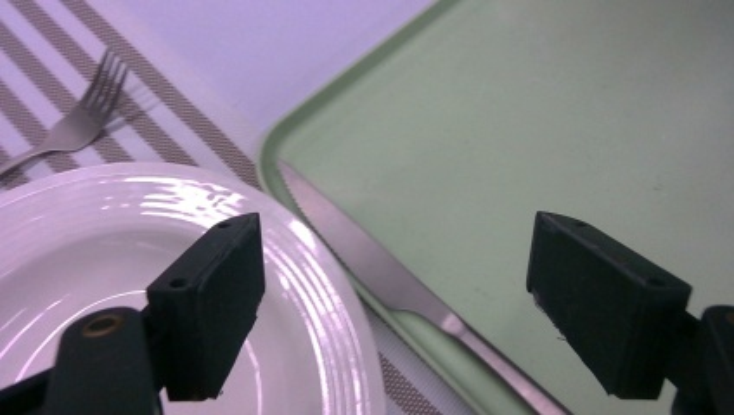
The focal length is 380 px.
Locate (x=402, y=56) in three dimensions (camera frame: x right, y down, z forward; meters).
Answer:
(0.023, -0.097, 0.240)

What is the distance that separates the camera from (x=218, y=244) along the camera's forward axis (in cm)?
8.0

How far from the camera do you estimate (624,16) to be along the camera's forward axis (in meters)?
0.264

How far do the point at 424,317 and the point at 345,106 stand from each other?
0.421ft

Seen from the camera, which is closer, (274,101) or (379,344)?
(379,344)

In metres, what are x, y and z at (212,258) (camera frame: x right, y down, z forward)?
(-0.031, 0.010, 0.074)

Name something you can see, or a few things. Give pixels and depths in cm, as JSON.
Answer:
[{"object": "knife", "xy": [381, 274], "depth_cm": 19.1}]

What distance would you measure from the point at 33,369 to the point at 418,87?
23.9cm

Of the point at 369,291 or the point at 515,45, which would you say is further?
the point at 515,45

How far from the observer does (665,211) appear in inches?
8.42

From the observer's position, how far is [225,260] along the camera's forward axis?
76 millimetres

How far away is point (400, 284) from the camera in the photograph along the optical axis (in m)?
0.190

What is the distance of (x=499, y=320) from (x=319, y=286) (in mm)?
94

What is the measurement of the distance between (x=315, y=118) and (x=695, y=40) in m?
0.269

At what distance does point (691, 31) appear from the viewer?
0.861ft

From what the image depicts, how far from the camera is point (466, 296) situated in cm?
19.1

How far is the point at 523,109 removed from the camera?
23.2 cm

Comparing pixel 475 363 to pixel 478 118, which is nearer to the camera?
pixel 475 363
